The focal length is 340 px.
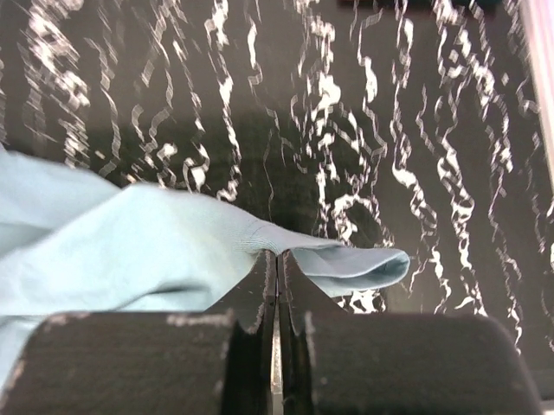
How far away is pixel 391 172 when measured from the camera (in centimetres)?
40.3

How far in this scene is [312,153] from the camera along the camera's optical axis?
0.41 m

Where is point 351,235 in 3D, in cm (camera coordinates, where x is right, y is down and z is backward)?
(8.3, 2.8, -39.4)

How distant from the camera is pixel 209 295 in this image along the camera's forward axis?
0.33 metres

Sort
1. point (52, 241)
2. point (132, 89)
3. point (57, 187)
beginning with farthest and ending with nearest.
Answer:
point (132, 89)
point (57, 187)
point (52, 241)

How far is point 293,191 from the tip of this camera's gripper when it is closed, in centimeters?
25.4

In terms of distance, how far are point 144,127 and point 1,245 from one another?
198mm

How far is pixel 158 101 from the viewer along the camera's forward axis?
1.346 feet

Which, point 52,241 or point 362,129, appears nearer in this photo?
point 52,241

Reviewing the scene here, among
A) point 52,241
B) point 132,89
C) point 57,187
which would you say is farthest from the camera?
point 132,89

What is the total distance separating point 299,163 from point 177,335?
37.8cm

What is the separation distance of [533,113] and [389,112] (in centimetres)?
17.9

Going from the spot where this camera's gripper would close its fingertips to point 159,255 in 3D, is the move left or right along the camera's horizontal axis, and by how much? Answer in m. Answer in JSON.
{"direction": "left", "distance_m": 0.116}

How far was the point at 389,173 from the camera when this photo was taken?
1.322ft

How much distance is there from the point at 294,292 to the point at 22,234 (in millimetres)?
391

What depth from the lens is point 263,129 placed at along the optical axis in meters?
0.41

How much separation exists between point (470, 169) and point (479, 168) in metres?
0.01

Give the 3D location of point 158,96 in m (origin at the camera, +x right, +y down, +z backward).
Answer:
(-0.148, -0.140, -0.411)

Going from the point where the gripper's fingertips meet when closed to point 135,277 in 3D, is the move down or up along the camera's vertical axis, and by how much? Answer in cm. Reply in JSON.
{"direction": "down", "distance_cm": 4.7}

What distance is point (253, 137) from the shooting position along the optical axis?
40.6cm

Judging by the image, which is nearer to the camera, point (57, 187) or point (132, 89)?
point (57, 187)

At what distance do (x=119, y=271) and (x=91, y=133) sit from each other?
0.18 m

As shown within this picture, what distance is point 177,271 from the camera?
1.080ft

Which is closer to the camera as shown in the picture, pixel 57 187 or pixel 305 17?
pixel 57 187

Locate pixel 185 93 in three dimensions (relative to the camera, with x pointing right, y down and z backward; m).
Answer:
(-0.116, -0.143, -0.412)

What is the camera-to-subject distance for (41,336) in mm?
33

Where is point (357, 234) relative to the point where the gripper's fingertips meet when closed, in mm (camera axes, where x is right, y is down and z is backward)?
(91, 8, -245)
